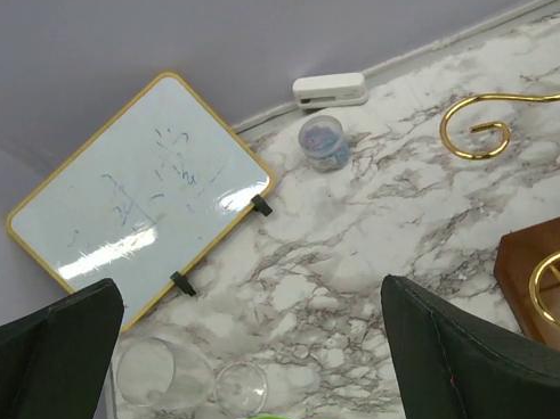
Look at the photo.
What's the depth of the yellow-framed whiteboard in this frame? (in meters)
~0.584 m.
Judging by the image, how wide do you think the yellow-framed whiteboard is? (in meters)
~0.210 m.
I'd like the real length of the yellow-framed whiteboard, please. (in meters)
~0.299 m.
